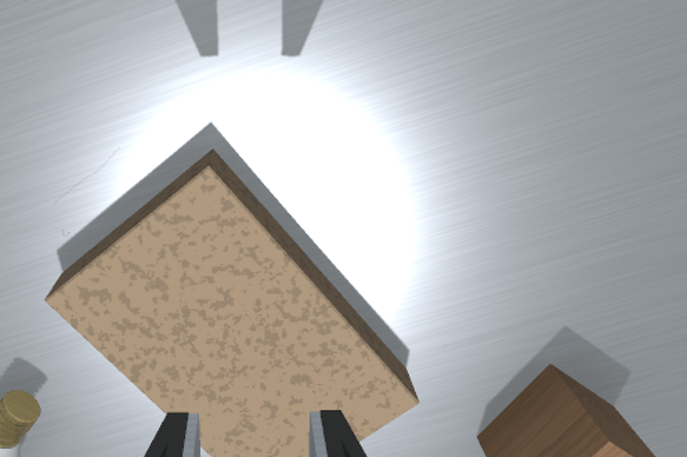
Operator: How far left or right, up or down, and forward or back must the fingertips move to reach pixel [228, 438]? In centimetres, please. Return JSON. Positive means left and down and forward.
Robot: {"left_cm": 1.0, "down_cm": 8.8, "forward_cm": 11.6}
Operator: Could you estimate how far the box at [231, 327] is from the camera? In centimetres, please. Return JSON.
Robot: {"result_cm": 24.2}
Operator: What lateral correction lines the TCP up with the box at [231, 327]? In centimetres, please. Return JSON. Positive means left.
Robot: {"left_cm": 0.8}
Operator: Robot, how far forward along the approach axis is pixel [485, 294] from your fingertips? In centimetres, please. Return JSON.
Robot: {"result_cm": 13.8}
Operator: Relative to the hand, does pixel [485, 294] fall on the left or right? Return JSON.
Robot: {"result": "right"}
